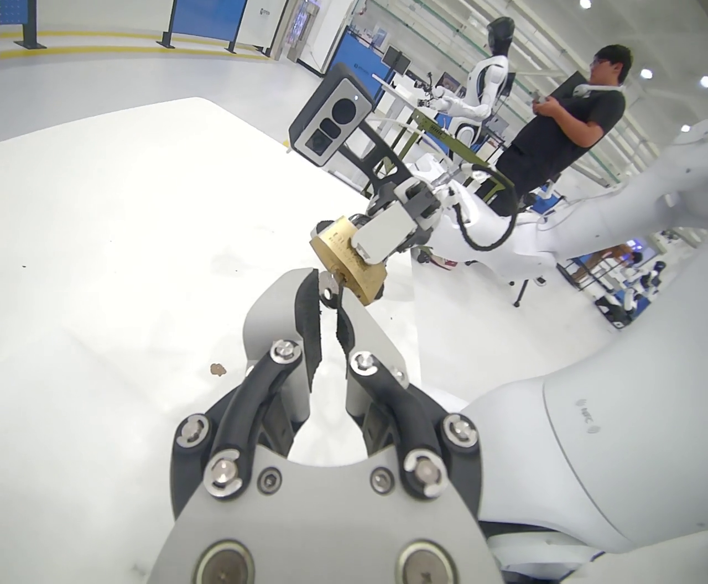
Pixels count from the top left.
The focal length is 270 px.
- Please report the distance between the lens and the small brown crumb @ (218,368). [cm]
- 23.9 centimetres
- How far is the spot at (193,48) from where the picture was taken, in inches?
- 107.2 inches
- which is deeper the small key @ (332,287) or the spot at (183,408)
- The spot at (183,408)
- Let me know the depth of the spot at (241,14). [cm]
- 307.4 centimetres
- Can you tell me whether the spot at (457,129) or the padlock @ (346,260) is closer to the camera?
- The padlock @ (346,260)
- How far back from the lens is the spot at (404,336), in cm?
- 40.4 centimetres
